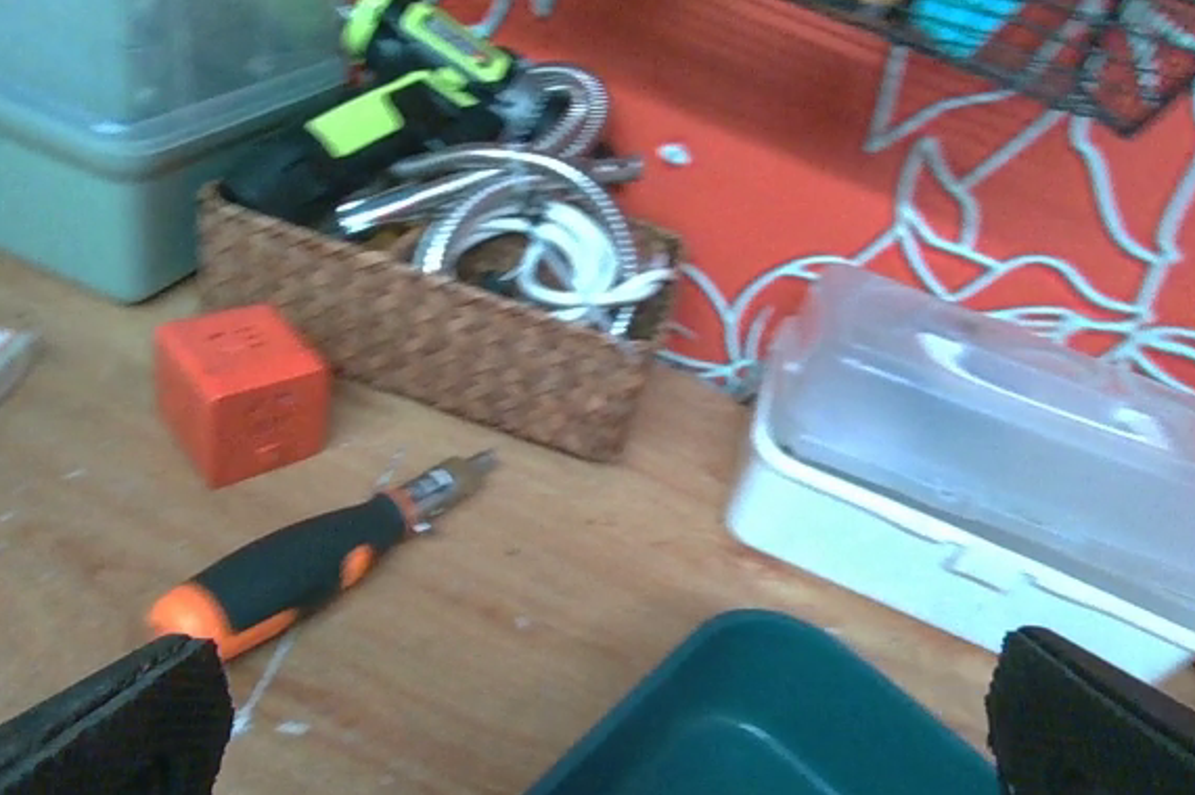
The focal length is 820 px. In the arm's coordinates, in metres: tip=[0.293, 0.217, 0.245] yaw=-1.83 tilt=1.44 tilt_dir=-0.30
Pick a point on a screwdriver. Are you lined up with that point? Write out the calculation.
Screwdriver: at (283, 576)
Where the gripper would land, going straight down: below the image
Error right in the image ≈ -0.077 m
Error up in the image ≈ 0.161 m
Image right, in the arm's axes = (cos(yaw), sin(yaw)) = (cos(-1.83), sin(-1.83)) = (-0.256, -0.967)
Image up, in the arm's axes = (-sin(yaw), cos(yaw)) = (0.967, -0.256)
Move = error right × image right + error up × image up = -0.077 × (-0.256, -0.967) + 0.161 × (0.967, -0.256) = (0.175, 0.033) m
New position = tip + move = (0.293, 0.217) + (0.175, 0.033) = (0.468, 0.250) m
Distance to move = √(0.175² + 0.033²) = 0.178 m
Lined up (within 0.02 m)? 0.178 ≥ 0.02, so no
